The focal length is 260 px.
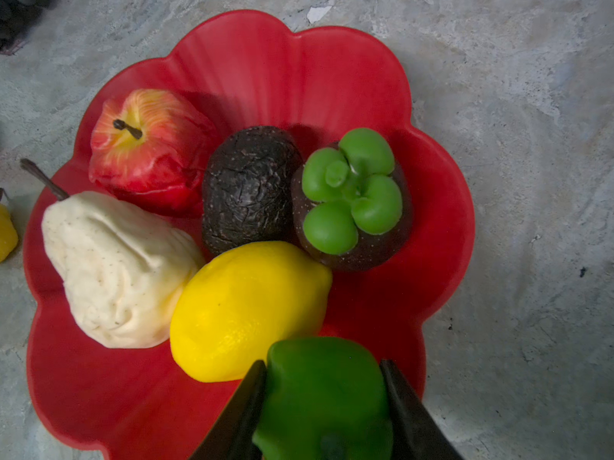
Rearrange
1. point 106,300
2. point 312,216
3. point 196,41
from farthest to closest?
1. point 196,41
2. point 106,300
3. point 312,216

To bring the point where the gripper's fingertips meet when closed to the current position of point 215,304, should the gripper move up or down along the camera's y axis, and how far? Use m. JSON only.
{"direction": "up", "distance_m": 0.018}

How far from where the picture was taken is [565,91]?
15.3 cm

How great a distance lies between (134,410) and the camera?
0.146 m

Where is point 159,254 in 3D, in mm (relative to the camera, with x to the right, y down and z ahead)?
(-74, 11, 135)

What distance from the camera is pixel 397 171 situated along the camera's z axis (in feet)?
0.362

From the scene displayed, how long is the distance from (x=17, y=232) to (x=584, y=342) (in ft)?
1.405

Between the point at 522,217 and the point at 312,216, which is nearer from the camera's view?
the point at 312,216

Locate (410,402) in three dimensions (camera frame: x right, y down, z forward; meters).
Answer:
(0.029, 0.045, 0.071)

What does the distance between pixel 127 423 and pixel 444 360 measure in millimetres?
173

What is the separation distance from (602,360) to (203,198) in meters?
0.226

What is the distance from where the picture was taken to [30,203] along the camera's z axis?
255 millimetres

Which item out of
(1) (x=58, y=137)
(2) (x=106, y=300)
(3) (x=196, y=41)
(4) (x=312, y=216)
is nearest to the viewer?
(4) (x=312, y=216)

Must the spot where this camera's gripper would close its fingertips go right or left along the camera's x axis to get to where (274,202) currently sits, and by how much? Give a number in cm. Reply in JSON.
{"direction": "left", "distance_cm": 2.1}

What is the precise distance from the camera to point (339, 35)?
0.142m

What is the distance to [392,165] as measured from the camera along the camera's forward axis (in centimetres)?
10.4

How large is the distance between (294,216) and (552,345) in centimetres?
15.2

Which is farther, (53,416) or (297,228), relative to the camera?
(53,416)

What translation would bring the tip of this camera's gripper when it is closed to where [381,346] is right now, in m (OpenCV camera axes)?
(0.031, 0.003, 0.027)

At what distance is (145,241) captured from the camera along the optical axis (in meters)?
0.134

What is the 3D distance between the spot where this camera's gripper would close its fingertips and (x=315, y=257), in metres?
0.045

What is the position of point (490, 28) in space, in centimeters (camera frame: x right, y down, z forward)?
(12.9, -13.3, 17.3)

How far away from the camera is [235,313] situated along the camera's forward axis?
0.116 m

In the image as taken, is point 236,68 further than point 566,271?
Yes

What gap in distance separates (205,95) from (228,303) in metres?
0.143

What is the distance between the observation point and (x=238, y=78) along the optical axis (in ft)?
0.587

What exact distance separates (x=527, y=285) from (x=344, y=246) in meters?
0.117
